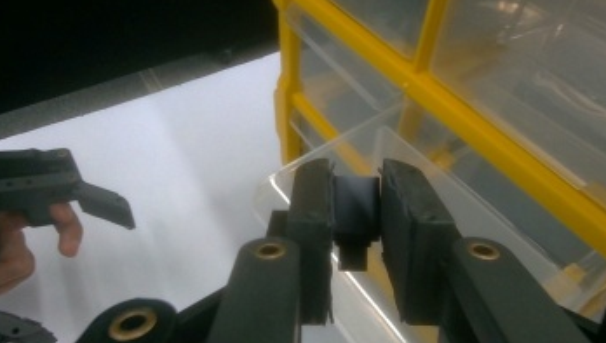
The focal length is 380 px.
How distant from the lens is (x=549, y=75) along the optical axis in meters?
0.143

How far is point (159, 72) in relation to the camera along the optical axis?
149.3 cm

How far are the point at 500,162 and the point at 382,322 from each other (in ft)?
0.666

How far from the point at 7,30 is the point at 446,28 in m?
1.414

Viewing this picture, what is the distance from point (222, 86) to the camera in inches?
20.49

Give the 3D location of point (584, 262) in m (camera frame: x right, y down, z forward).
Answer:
(0.117, 0.038, 0.152)

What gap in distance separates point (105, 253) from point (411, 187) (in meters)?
0.359

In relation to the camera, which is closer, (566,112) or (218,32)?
(566,112)

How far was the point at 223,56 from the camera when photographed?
1.568m

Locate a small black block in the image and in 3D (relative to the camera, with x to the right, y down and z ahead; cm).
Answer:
(356,216), at (1.3, 1.1, 8.9)

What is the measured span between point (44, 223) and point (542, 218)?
308 millimetres

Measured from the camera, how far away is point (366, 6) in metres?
0.211

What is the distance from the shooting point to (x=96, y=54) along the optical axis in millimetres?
1332

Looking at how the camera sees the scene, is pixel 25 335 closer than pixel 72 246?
Yes

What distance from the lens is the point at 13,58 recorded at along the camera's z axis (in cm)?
121.8

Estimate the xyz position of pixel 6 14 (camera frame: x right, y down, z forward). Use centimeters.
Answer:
(-86.3, -45.8, 112.9)

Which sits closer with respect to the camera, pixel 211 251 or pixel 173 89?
pixel 211 251

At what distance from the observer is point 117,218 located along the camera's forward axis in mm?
254
